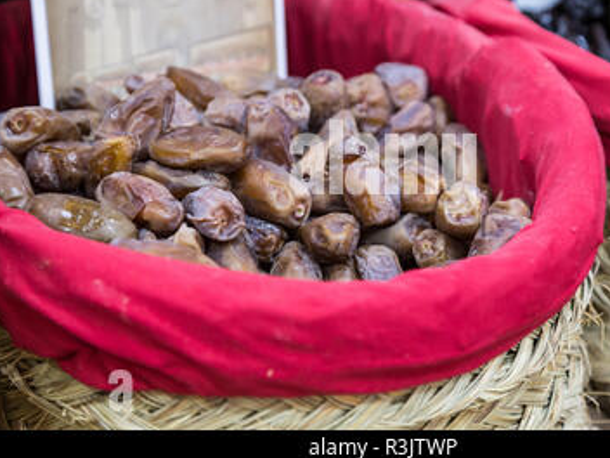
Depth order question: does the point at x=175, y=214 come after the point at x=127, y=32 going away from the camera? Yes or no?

no

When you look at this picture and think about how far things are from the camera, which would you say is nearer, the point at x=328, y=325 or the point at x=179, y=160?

the point at x=328, y=325

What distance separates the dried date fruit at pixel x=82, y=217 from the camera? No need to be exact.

49 cm

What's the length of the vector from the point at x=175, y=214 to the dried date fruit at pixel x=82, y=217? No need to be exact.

3 cm

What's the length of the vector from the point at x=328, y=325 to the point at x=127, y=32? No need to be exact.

22 cm

